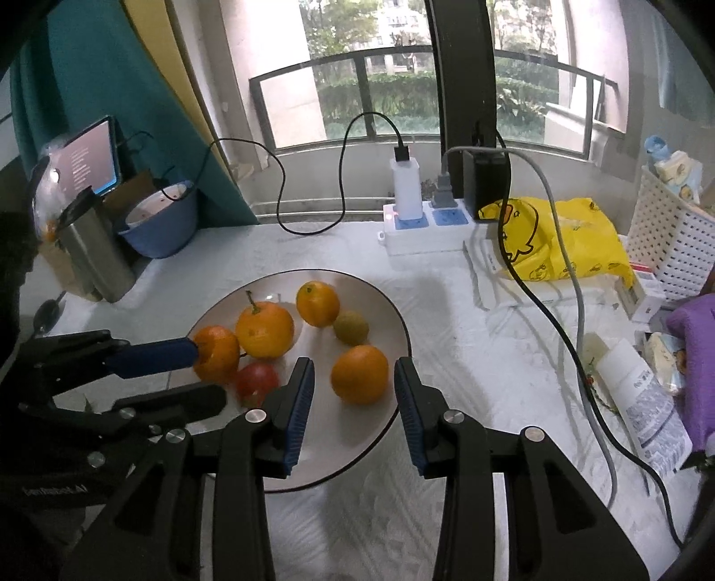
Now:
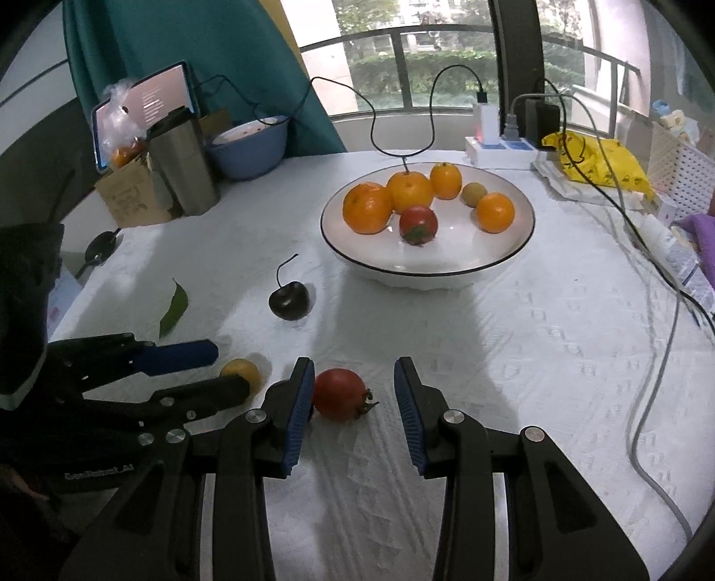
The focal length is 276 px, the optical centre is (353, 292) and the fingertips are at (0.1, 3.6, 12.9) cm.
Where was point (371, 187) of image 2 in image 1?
[215, 334]
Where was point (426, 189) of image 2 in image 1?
[281, 330]
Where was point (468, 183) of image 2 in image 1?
[344, 312]
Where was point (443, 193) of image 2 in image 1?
[314, 321]
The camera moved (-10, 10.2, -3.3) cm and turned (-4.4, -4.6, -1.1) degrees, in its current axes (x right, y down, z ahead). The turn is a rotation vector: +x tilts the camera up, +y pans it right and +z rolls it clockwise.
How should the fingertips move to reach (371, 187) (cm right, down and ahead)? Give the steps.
In image 1: (215, 334)
Lens distortion: too large to triangulate
Depth: about 21.4 cm
Right of the camera: about 1.4 cm
Down from the camera: about -8.6 cm
Offset = (right, down, depth) - fingertips = (1.4, -8.6, 21.4) - (0.1, 3.6, 12.9) = (1.3, -12.2, 8.5) cm
Between the fingers? no
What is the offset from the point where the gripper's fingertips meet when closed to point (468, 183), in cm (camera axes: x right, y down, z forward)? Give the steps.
In image 1: (344, 312)
Lens distortion: too large to triangulate
Depth: about 24.1 cm
Right of the camera: about 11.4 cm
Down from the camera: about -10.8 cm
Offset = (right, down, depth) - fingertips = (11.4, -10.8, 24.1) - (0.1, 3.6, 12.9) = (11.3, -14.4, 11.2) cm
Between the fingers? no
